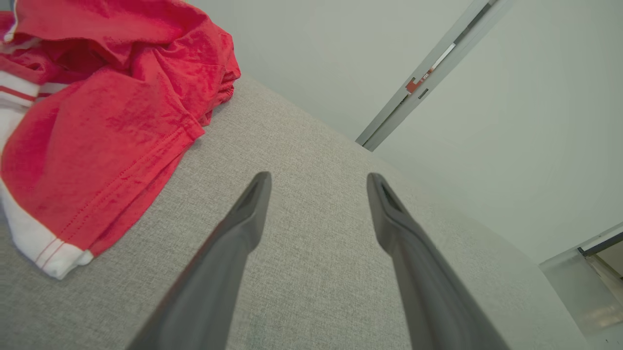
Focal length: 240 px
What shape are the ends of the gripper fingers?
Rounded, blunt tips
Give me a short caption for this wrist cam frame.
Gripper over grey surface beside crumpled garment
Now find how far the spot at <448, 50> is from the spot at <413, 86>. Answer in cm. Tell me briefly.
They're about 11.9 centimetres apart.
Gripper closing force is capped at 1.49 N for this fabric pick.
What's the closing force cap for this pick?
1.49 N
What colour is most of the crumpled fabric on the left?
Most of it is red.
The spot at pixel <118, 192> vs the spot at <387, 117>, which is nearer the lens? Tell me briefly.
The spot at pixel <118, 192>.
